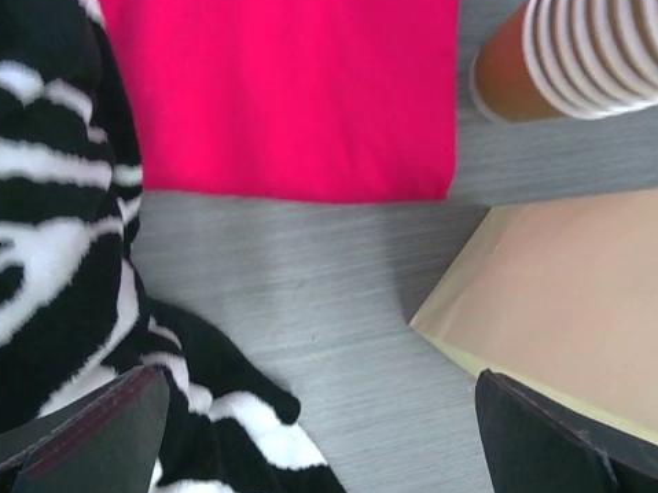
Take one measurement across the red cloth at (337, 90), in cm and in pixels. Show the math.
Physical size ≈ 20.6 cm
Edge pixels: (128, 90), (455, 90)
Size in the image = 455 - 128 = 327 px
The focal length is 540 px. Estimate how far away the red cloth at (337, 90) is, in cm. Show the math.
Distance from the camera = focal length × physical size / size in the image = 540 × 20.6 / 327 = 34.0 cm
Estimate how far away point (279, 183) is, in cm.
34.7
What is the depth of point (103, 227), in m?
0.25
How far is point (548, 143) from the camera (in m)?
0.41
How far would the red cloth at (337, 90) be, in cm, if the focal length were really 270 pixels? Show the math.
Distance from the camera = focal length × physical size / size in the image = 270 × 20.6 / 327 = 17.0 cm
